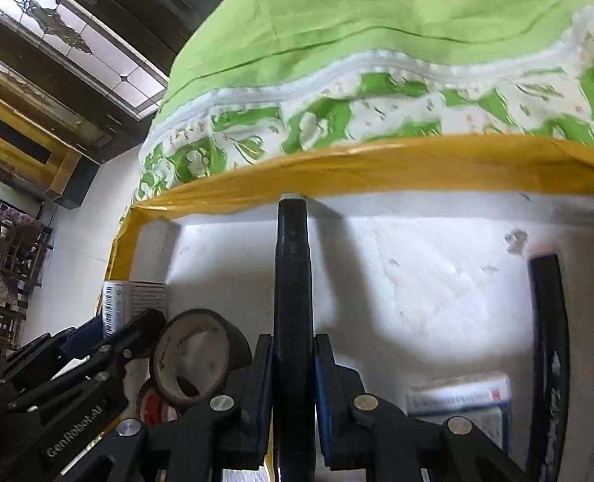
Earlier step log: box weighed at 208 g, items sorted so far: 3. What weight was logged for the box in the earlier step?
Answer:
208 g
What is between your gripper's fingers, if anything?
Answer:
A slim black pen or marker is held between the fingers.
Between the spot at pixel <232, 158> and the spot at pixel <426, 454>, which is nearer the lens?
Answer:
the spot at pixel <426, 454>
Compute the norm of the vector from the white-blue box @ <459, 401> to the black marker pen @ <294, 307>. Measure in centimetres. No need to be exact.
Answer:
About 6 cm.
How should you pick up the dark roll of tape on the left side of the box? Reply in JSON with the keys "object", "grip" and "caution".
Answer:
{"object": "dark roll of tape", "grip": "pinch the ring wall with one finger inside the hole and one outside", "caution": "avoid knocking the items next to it"}
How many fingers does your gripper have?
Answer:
Your gripper has two fingers.
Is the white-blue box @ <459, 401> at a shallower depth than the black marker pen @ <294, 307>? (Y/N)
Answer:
Y.
